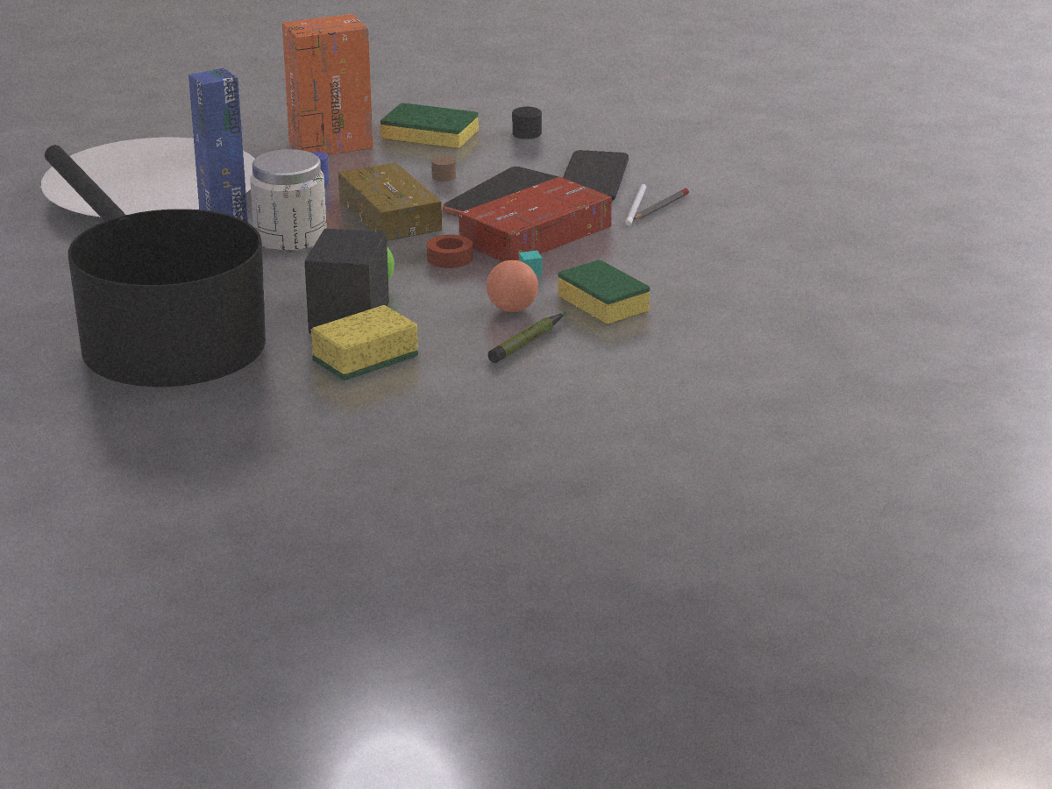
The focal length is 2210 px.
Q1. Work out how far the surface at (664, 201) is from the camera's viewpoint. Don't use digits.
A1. Two hundred sixty-eight centimetres

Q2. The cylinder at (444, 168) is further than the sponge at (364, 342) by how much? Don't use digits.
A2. Forty-eight centimetres

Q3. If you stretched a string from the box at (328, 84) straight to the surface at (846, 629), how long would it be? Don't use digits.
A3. One hundred twenty-two centimetres

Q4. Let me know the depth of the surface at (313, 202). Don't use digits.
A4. Two hundred fifty-five centimetres

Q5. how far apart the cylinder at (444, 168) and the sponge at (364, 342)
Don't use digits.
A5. Fifty-three centimetres

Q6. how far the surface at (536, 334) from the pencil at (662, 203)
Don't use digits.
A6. Thirty-nine centimetres

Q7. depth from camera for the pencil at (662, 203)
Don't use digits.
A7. Two hundred sixty-eight centimetres

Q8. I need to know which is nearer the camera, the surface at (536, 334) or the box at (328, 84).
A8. The surface at (536, 334)

